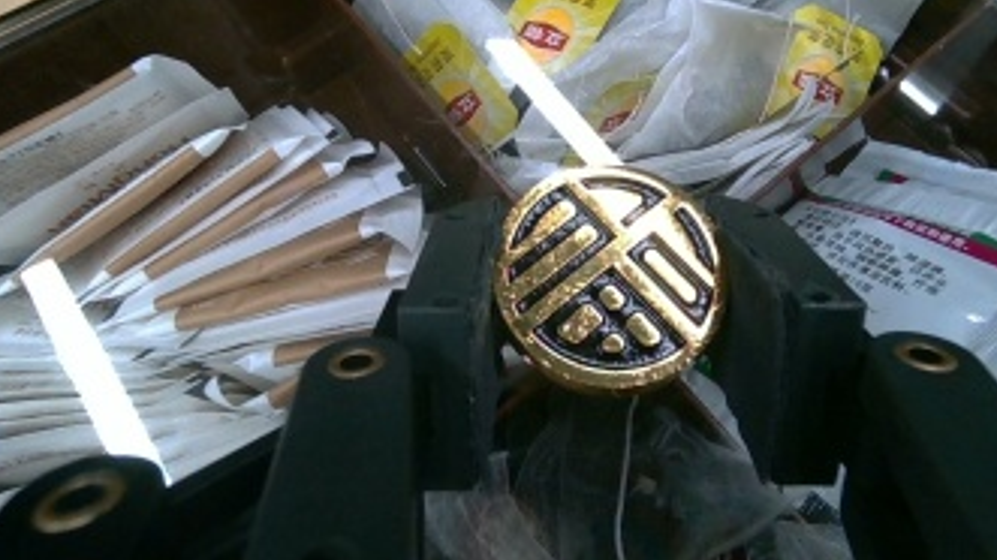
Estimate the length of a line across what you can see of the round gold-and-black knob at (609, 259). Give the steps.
Actual size ≈ 3.1 cm
Edges: (609, 167), (609, 389)
Size in the image = 389 − 167 = 222 px
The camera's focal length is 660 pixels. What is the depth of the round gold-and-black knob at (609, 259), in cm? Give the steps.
Distance from the camera = focal length × actual size / size in the image = 660 × 3.1 / 222 = 9.2 cm
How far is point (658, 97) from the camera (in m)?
0.148
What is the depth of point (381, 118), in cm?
16.3
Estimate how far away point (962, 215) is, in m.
0.146
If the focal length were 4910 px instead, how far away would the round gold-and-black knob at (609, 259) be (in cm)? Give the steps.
Distance from the camera = focal length × actual size / size in the image = 4910 × 3.1 / 222 = 68.6 cm
